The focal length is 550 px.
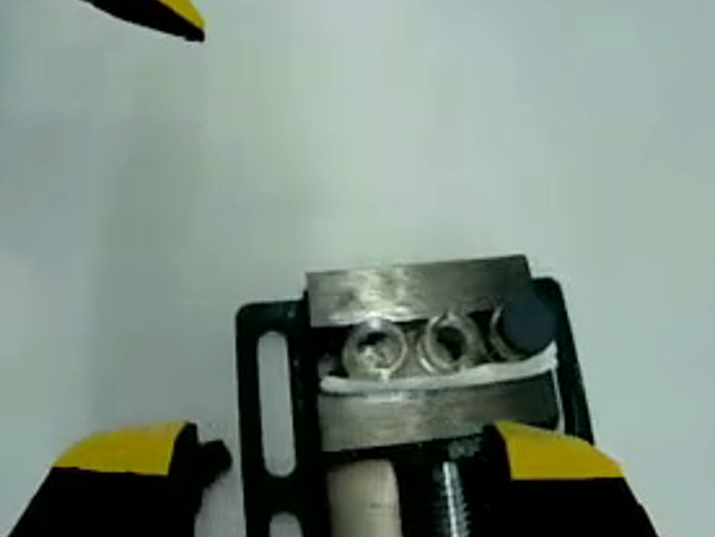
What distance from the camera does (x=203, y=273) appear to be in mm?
227

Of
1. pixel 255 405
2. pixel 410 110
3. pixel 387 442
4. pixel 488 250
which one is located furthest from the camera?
pixel 410 110

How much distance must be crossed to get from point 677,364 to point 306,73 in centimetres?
23.5

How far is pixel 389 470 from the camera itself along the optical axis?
17.7 centimetres

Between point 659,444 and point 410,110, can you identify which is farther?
point 410,110

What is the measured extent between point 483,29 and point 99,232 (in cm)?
23.6

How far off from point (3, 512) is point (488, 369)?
198 mm

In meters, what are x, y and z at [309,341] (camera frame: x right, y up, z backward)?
(-0.016, -0.025, -0.186)

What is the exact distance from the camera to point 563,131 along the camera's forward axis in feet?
0.879

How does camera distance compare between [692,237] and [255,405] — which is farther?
[692,237]

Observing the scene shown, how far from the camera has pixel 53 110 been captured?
252 millimetres

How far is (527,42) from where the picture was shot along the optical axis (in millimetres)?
291

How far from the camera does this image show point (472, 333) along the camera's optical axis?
0.172m

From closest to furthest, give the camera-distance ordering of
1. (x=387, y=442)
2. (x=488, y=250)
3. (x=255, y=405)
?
(x=387, y=442) < (x=255, y=405) < (x=488, y=250)

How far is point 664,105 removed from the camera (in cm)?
28.2

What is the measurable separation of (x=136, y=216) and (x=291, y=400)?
0.353ft

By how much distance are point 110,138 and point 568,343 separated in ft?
0.765

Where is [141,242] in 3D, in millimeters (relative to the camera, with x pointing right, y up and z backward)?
(-95, 9, -229)

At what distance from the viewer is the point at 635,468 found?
20.5 centimetres

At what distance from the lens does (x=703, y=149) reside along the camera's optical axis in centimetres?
27.2

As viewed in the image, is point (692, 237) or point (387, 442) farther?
point (692, 237)

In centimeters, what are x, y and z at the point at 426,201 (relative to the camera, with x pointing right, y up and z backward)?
(3.1, 3.0, -24.7)

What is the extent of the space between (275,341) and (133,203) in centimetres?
9.3
